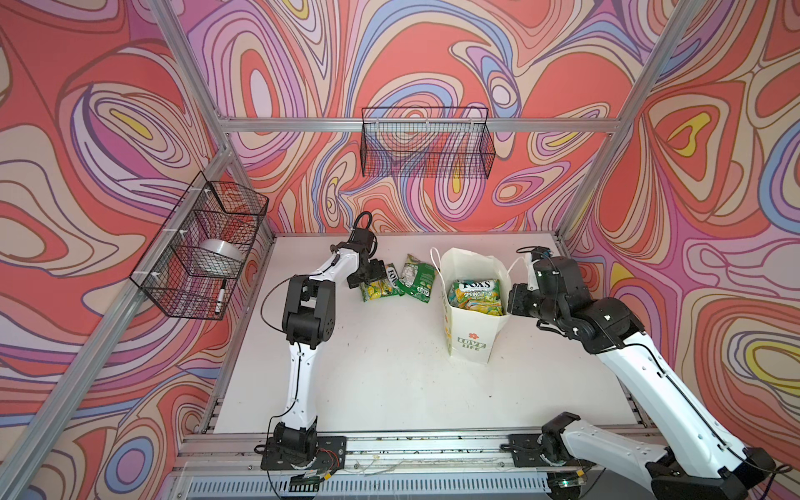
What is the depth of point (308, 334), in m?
0.611
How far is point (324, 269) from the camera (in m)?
0.677
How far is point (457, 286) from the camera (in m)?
0.830
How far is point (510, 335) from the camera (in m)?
0.947
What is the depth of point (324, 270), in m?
0.673
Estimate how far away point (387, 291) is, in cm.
103.1
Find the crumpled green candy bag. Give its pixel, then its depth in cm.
(417, 280), 104.5 cm
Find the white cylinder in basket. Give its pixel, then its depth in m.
(214, 252), 0.699 m
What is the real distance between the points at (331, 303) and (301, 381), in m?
0.175
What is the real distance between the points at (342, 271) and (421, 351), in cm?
37.5
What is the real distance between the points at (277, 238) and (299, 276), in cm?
69.6
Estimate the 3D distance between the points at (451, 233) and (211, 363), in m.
0.951
